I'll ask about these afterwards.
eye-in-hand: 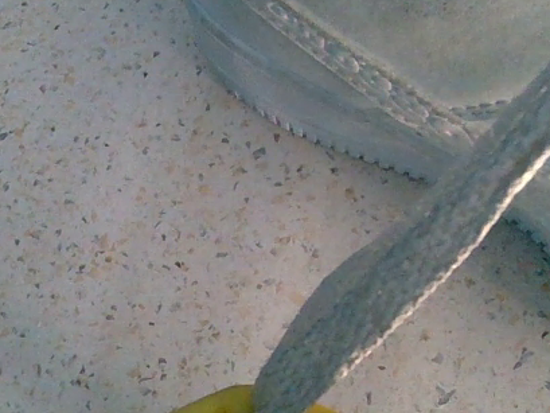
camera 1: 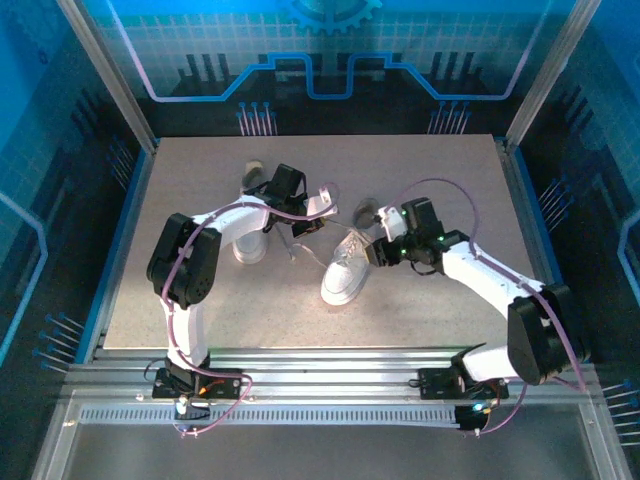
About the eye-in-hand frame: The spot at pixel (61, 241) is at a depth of 176 millimeters.
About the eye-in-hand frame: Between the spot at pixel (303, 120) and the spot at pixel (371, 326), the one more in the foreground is the spot at pixel (371, 326).
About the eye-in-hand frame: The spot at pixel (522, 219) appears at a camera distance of 147 millimeters.
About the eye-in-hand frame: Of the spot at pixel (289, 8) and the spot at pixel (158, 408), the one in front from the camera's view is the spot at pixel (289, 8).
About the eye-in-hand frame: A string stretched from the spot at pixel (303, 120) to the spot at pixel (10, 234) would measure 110 millimeters.
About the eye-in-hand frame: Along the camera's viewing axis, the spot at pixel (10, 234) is 179 millimeters out.
